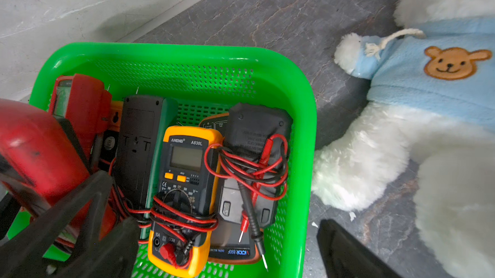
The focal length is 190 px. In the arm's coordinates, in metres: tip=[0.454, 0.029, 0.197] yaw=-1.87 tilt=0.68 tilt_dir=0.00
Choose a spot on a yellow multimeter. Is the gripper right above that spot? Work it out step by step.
Yellow multimeter: at (188, 184)
Going straight down, the gripper lands at: (254, 194)
Offset right in the image ≈ -0.069 m
Offset up in the image ≈ 0.005 m
Image right, in the arm's axes = (cos(yaw), sin(yaw)) = (cos(-1.87), sin(-1.87)) = (-0.295, -0.956)
Image up, in the arm's axes = (-sin(yaw), cos(yaw)) = (0.956, -0.295)
Move = offset right × image right + offset up × image up = -0.069 × (-0.295, -0.956) + 0.005 × (0.956, -0.295) = (0.025, 0.064) m
Target = tip + move = (0.454, 0.029) + (0.025, 0.064) = (0.479, 0.093) m
Distance to move = √(0.025² + 0.064²) = 0.069 m
Lined up (within 0.02 m)? 0.069 ≥ 0.02, so no
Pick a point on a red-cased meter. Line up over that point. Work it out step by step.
Red-cased meter: at (81, 98)
Going straight down, the gripper lands at: (254, 194)
Offset right in the image ≈ -0.219 m
Offset up in the image ≈ 0.100 m
Image right, in the arm's axes = (cos(yaw), sin(yaw)) = (cos(-1.87), sin(-1.87)) = (-0.295, -0.956)
Image up, in the arm's axes = (-sin(yaw), cos(yaw)) = (0.956, -0.295)
Move = offset right × image right + offset up × image up = -0.219 × (-0.295, -0.956) + 0.100 × (0.956, -0.295) = (0.160, 0.180) m
Target = tip + move = (0.454, 0.029) + (0.160, 0.180) = (0.614, 0.209) m
Distance to move = √(0.160² + 0.180²) = 0.241 m
Lined up already (within 0.02 m)? 0.241 ≥ 0.02, so no
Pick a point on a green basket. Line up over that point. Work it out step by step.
Green basket: at (212, 77)
Going straight down, the gripper lands at: (254, 194)
Offset right in the image ≈ -0.056 m
Offset up in the image ≈ 0.126 m
Image right, in the arm's axes = (cos(yaw), sin(yaw)) = (cos(-1.87), sin(-1.87)) = (-0.295, -0.956)
Image up, in the arm's axes = (-sin(yaw), cos(yaw)) = (0.956, -0.295)
Move = offset right × image right + offset up × image up = -0.056 × (-0.295, -0.956) + 0.126 × (0.956, -0.295) = (0.137, 0.016) m
Target = tip + move = (0.454, 0.029) + (0.137, 0.016) = (0.591, 0.045) m
Distance to move = √(0.137² + 0.016²) = 0.138 m
Lined up already (within 0.02 m)? 0.138 ≥ 0.02, so no
